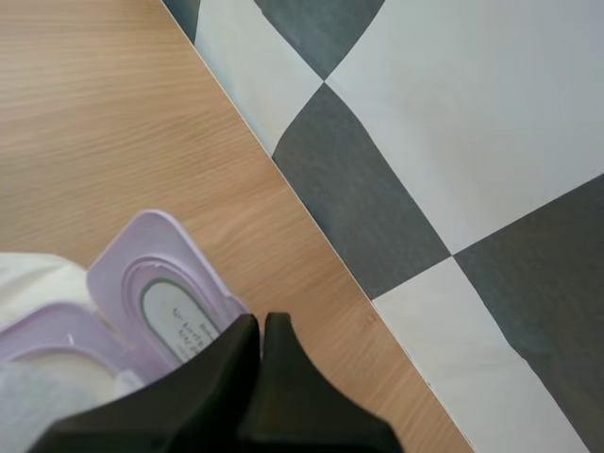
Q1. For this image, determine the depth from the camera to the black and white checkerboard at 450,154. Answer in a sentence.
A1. It's about 23.6 cm away.

